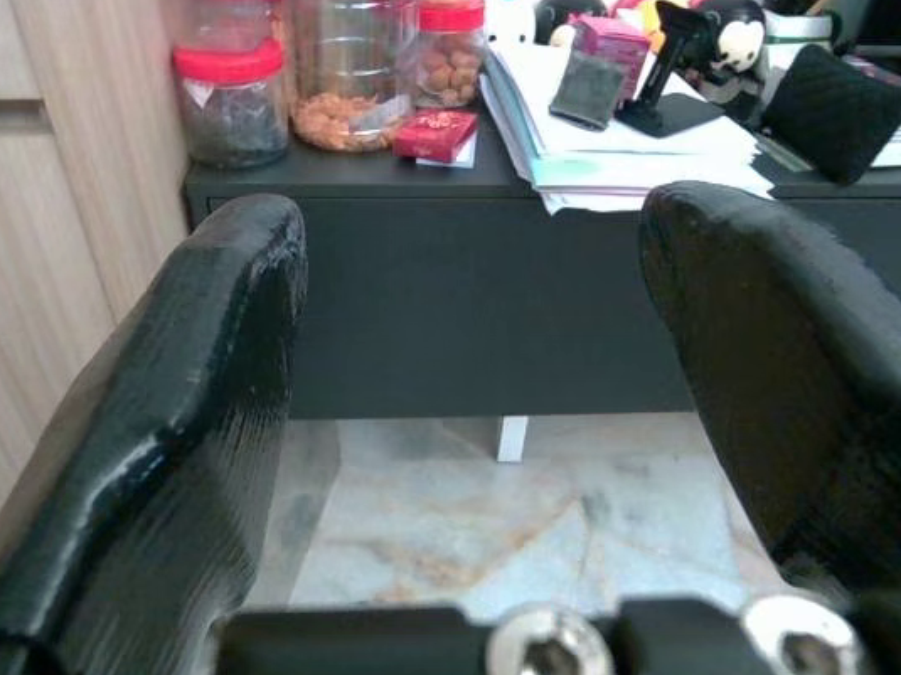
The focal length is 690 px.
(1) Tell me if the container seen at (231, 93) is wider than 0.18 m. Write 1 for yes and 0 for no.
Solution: 0
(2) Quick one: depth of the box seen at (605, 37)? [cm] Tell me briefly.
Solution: The box seen at (605, 37) sits 67.6 cm from the camera.
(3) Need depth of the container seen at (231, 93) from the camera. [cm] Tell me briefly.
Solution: The depth of the container seen at (231, 93) is 62.1 cm.
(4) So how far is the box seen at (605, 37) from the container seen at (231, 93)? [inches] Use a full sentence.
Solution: The Euclidean distance from the box seen at (605, 37) to the container seen at (231, 93) measures 14.4 in.
